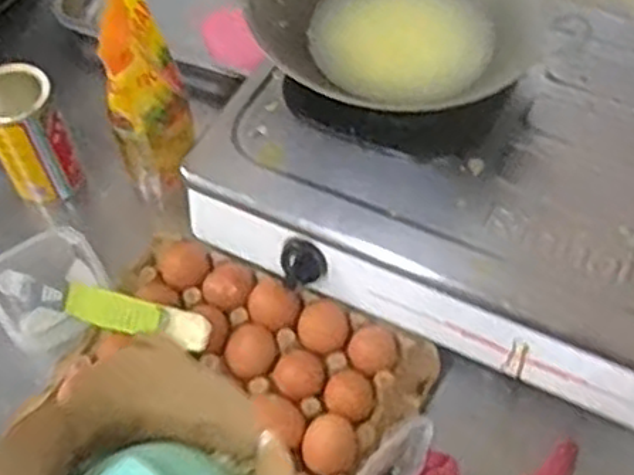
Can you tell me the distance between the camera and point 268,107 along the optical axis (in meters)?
0.823

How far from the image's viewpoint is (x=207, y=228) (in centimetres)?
83.7

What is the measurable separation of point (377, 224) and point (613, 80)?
0.276 metres

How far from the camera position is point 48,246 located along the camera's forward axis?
0.830 metres

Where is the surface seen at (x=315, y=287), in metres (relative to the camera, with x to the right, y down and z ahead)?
(0.000, 0.045, 0.796)

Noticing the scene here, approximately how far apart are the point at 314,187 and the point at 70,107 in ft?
1.399

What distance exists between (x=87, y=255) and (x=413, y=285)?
0.326 metres

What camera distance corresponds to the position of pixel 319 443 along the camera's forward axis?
723mm

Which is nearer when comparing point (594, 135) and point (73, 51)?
point (594, 135)

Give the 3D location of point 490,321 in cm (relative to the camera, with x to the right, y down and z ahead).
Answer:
(15.1, 7.3, 73.2)

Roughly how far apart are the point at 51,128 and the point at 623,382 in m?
0.580

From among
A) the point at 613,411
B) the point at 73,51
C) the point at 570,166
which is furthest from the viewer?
the point at 73,51

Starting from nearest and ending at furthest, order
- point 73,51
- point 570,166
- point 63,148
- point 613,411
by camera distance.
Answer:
point 613,411 < point 570,166 < point 63,148 < point 73,51

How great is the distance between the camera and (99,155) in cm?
106.7

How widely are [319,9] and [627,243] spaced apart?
371 millimetres

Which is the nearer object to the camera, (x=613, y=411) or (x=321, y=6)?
(x=613, y=411)

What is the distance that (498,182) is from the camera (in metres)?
0.763

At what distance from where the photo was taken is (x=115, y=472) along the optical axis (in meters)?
0.411

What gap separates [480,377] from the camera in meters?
0.783

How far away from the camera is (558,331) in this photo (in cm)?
71.4

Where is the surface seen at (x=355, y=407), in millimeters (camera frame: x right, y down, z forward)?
(35, 147, 752)

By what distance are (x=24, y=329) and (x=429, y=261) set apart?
1.293ft

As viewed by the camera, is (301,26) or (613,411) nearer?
(613,411)
